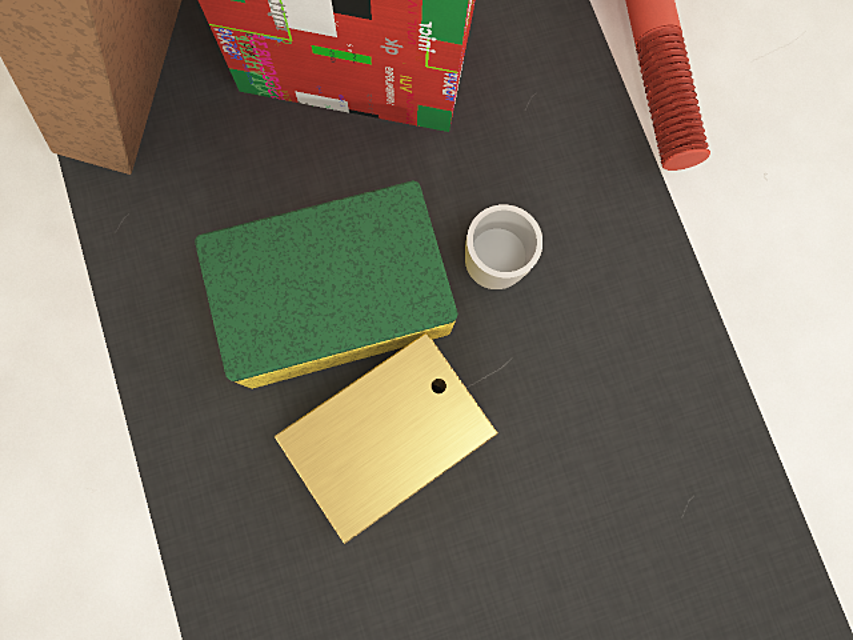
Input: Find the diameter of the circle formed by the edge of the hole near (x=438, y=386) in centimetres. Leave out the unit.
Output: 0.6
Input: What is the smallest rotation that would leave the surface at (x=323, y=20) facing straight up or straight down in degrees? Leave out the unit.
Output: 90
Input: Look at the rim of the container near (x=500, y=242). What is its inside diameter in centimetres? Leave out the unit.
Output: 2.6
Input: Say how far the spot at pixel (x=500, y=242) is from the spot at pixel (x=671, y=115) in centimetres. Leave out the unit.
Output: 8.6
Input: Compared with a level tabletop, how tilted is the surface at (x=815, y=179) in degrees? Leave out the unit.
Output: 0
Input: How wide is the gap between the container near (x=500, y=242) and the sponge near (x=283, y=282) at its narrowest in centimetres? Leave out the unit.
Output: 1.2
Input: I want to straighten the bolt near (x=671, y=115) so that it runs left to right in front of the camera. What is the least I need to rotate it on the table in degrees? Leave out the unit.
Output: 82
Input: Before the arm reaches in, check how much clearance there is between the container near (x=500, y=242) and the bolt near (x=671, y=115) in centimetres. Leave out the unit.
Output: 6.1
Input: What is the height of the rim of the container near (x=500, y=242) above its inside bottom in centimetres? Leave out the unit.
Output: 2.1
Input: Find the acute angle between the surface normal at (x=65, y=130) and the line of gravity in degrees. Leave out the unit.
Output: 90
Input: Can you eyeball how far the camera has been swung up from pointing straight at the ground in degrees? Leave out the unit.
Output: 11
